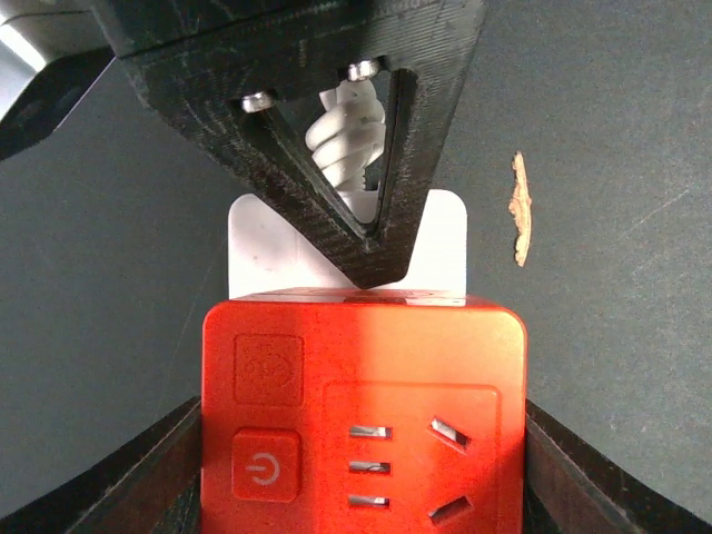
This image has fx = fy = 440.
Tell me the distance between the camera and the red cube adapter at (362, 412). No need to be exact.
8 centimetres.
Tell me the distance between the camera and the spot at pixel (101, 325). No need to be exact.
19 centimetres.
Tell me the distance between the camera and the spot at pixel (375, 72). No need to be exact.
8 centimetres.
Tell me the distance between the camera and the spot at pixel (23, 207). No need to be exact.
20 centimetres.
Tell me the distance between the camera and the spot at pixel (633, 267). No need to be exact.
15 centimetres.
